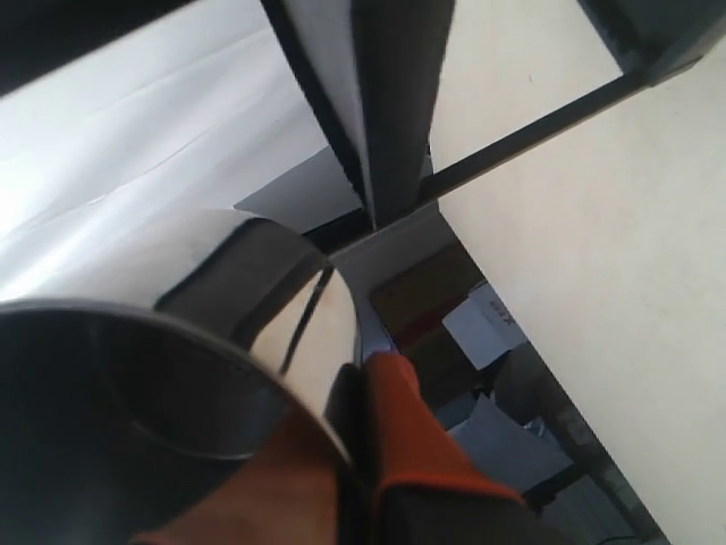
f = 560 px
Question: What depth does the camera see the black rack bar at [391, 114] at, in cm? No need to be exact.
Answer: 15 cm, roughly.

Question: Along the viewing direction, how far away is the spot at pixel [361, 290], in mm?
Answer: Close to 2057 mm.

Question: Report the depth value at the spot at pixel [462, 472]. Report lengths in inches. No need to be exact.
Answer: Somewhere near 3 in.

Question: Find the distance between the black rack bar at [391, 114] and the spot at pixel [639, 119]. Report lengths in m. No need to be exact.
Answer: The distance is about 0.26 m.

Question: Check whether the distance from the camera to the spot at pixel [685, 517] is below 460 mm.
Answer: nope

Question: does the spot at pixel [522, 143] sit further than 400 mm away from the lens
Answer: nope

